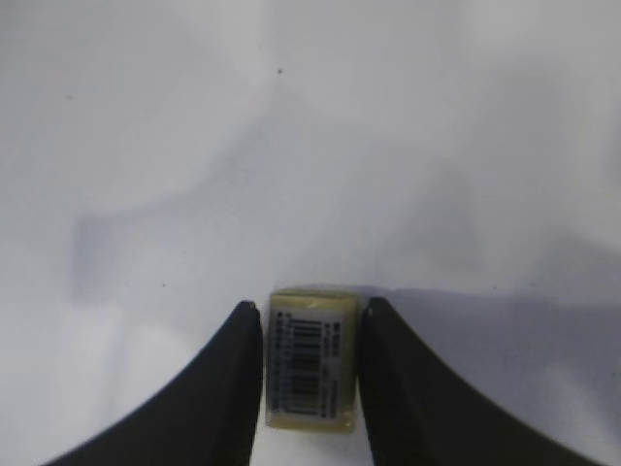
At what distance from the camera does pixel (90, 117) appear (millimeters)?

Approximately 133 millimetres.

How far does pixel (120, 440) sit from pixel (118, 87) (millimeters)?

Approximately 97 millimetres.

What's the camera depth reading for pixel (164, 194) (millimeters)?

Approximately 129 millimetres.

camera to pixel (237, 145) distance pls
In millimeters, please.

Approximately 126 millimetres.

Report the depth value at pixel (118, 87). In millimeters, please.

Approximately 132 millimetres.

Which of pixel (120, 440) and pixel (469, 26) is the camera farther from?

Pixel (469, 26).

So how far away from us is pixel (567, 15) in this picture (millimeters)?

Approximately 113 millimetres.

